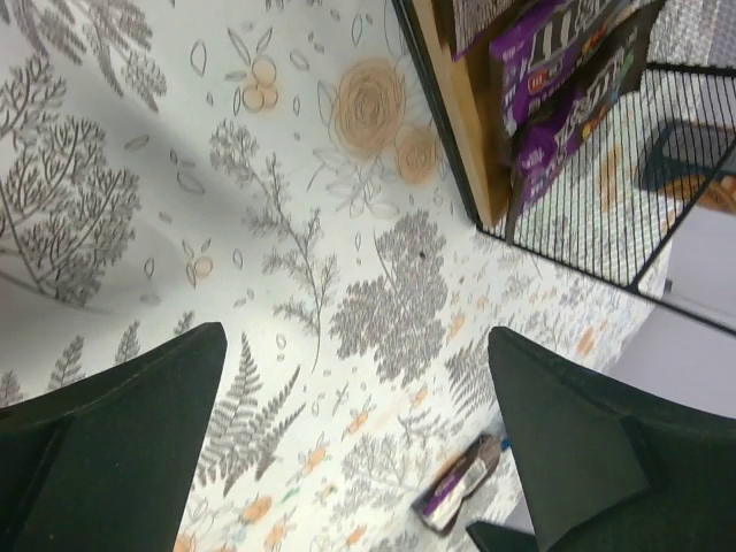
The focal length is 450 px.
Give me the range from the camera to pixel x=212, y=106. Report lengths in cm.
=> Roughly 14.4 cm.
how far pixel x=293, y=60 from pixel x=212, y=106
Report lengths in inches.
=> Roughly 1.3 in.
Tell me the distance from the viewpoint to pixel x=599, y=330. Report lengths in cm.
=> Roughly 60.0 cm.
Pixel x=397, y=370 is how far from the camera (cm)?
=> Roughly 29.1 cm.
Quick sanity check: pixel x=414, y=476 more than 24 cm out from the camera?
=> Yes.
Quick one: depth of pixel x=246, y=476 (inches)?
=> Roughly 9.3 in.
